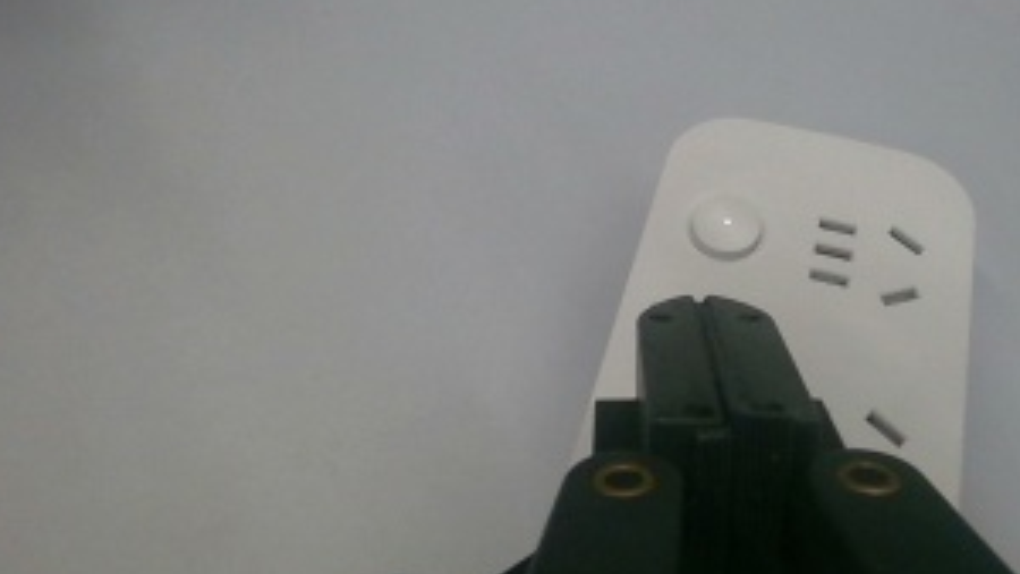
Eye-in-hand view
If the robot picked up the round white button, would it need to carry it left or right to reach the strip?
right
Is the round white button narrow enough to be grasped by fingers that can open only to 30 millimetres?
yes
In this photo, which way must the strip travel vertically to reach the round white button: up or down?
up
